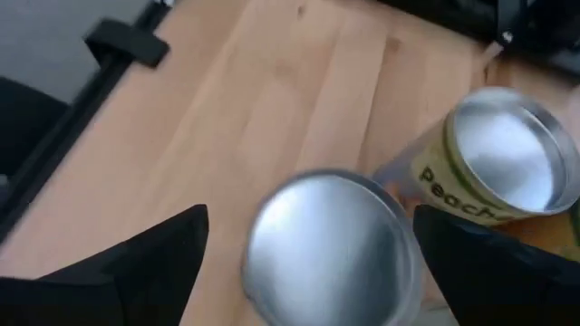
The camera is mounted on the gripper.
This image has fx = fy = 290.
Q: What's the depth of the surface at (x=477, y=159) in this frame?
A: That's 13.7 cm.
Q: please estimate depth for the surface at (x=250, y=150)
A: 22.3 cm, roughly.
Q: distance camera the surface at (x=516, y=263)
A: About 6.6 cm.
